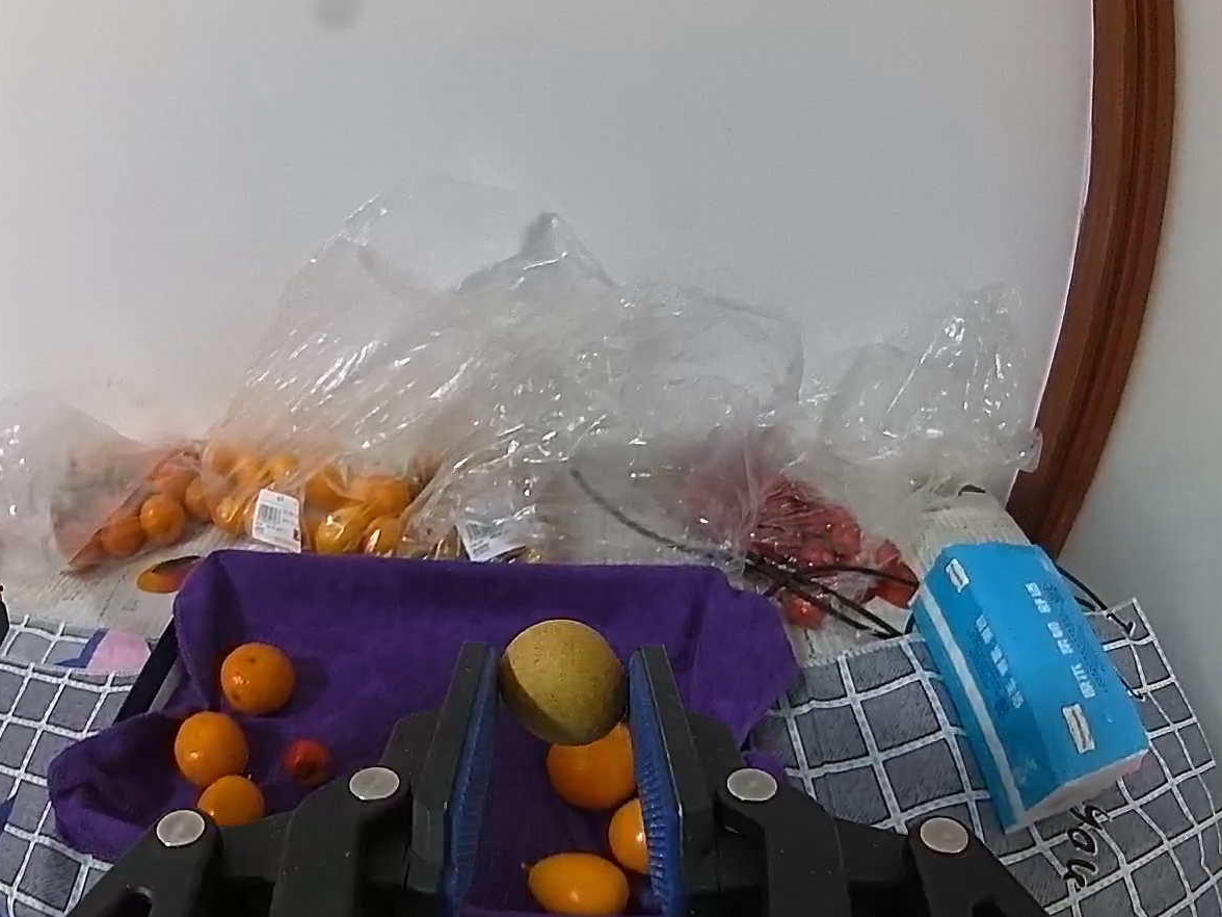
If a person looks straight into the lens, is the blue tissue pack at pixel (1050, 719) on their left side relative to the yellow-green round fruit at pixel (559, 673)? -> yes
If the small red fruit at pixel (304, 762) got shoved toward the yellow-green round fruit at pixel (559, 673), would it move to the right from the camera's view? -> yes
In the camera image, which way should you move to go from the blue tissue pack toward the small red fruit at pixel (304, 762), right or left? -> left
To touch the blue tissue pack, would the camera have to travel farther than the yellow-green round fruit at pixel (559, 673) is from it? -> yes
